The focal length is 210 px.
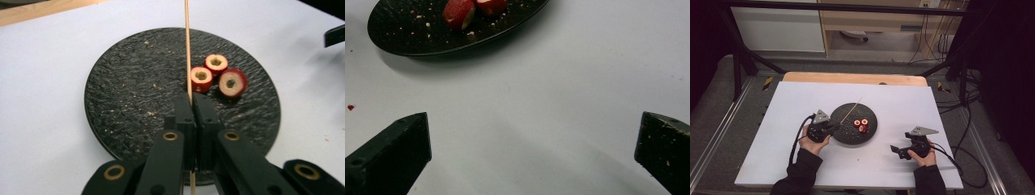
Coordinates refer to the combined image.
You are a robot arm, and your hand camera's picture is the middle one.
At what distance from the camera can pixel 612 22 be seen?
0.188 metres

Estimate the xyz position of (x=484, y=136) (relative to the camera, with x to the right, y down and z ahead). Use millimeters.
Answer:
(-22, 27, 142)

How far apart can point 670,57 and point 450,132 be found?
0.169m

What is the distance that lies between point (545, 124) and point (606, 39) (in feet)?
0.307

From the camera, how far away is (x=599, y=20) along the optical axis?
0.634ft

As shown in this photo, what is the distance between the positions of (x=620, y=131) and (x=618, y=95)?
2.8cm

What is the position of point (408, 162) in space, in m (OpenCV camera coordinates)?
(-0.039, 0.023, 0.073)

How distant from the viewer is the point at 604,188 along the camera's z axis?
0.112m

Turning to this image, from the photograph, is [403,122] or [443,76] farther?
[443,76]

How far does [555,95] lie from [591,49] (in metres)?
0.054

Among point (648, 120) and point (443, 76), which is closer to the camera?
point (648, 120)

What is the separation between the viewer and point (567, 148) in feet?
0.418

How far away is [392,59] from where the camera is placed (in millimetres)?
212

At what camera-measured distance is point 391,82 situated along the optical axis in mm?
191

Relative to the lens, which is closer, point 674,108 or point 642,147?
point 642,147

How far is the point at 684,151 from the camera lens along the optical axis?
6.7cm

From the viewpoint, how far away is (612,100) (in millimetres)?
142

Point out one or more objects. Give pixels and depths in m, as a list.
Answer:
- plate (404,31): 0.213 m
- small red fleck (351,108): 0.179 m
